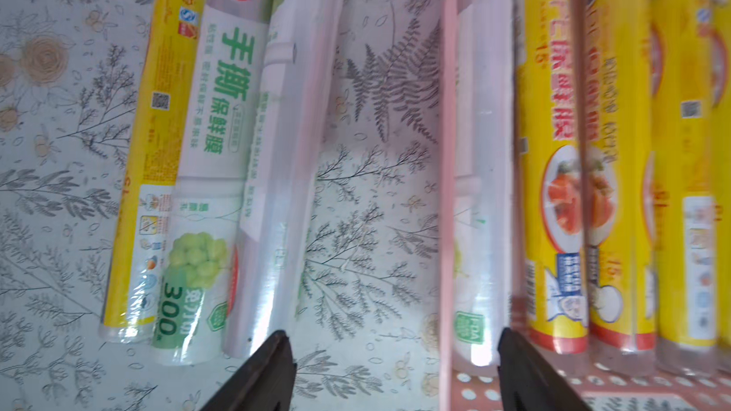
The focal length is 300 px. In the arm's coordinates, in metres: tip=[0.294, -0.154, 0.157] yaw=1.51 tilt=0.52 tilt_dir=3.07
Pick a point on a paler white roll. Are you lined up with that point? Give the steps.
Paler white roll: pixel (292, 116)
Spot straight below the gripper: (400, 245)
Gap right in the picture ≈ -0.075 m
Gap up in the picture ≈ 0.091 m
Picture right, in the arm's axes = (cos(yaw), sin(yaw)) = (cos(1.51), sin(1.51)) = (0.061, 0.998)
Picture up, in the arm's axes = (-sin(yaw), cos(yaw)) = (-0.998, 0.061)
Move = gap right · picture right + gap up · picture up = -0.075 · (0.061, 0.998) + 0.091 · (-0.998, 0.061) = (-0.095, -0.069) m
Goal = tip + move = (0.294, -0.154) + (-0.095, -0.069) = (0.199, -0.223) m
Length of the move = √((-0.095)² + (-0.069)²) = 0.117 m
Lined up (within 0.02 m)? 0.117 ≥ 0.02, so no
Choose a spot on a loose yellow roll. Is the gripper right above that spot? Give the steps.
Loose yellow roll: pixel (154, 125)
Spot straight below the gripper: (400, 245)
Gap right in the picture ≈ -0.174 m
Gap up in the picture ≈ 0.087 m
Picture right, in the arm's axes = (cos(yaw), sin(yaw)) = (cos(1.51), sin(1.51)) = (0.061, 0.998)
Picture up, in the arm's axes = (-sin(yaw), cos(yaw)) = (-0.998, 0.061)
Move = gap right · picture right + gap up · picture up = -0.174 · (0.061, 0.998) + 0.087 · (-0.998, 0.061) = (-0.097, -0.168) m
Goal = tip + move = (0.294, -0.154) + (-0.097, -0.168) = (0.197, -0.322) m
Length of the move = √((-0.097)² + (-0.168)²) = 0.194 m
Lined up (within 0.02 m)? 0.194 ≥ 0.02, so no
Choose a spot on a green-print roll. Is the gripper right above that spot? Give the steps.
Green-print roll: pixel (218, 103)
Spot straight below the gripper: (400, 245)
Gap right in the picture ≈ -0.123 m
Gap up in the picture ≈ 0.099 m
Picture right, in the arm's axes = (cos(yaw), sin(yaw)) = (cos(1.51), sin(1.51)) = (0.061, 0.998)
Picture up, in the arm's axes = (-sin(yaw), cos(yaw)) = (-0.998, 0.061)
Move = gap right · picture right + gap up · picture up = -0.123 · (0.061, 0.998) + 0.099 · (-0.998, 0.061) = (-0.106, -0.117) m
Goal = tip + move = (0.294, -0.154) + (-0.106, -0.117) = (0.188, -0.271) m
Length of the move = √((-0.106)² + (-0.117)²) = 0.158 m
Lined up (within 0.02 m)? 0.158 ≥ 0.02, so no
